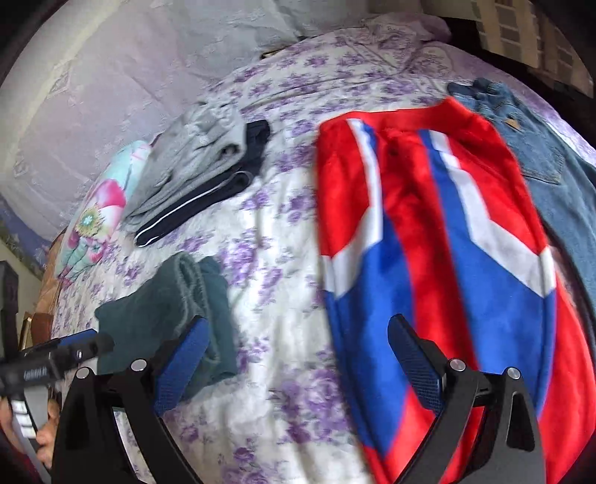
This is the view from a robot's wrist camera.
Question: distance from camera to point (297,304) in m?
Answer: Approx. 0.177 m.

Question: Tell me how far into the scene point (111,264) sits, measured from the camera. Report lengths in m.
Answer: Approx. 0.360 m.

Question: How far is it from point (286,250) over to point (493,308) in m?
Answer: Approx. 0.178 m.

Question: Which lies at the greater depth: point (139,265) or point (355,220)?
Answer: Point (139,265).

